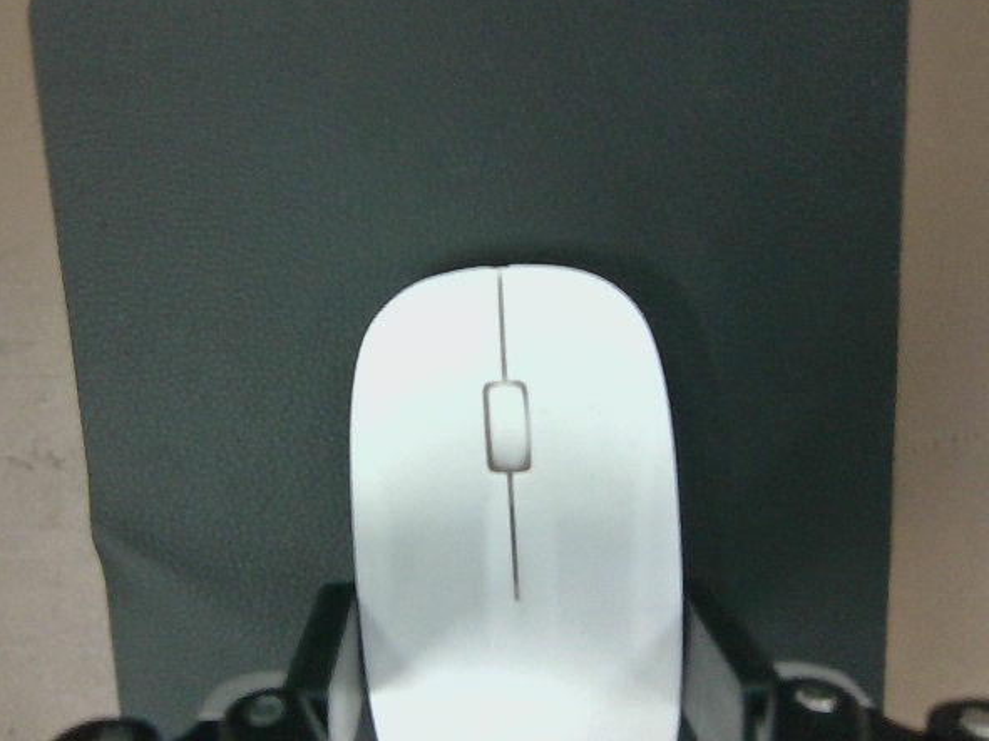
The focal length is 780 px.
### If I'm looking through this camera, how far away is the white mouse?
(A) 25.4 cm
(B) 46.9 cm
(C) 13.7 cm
(C) 13.7 cm

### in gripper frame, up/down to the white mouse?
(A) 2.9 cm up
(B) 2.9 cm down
(A) 2.9 cm up

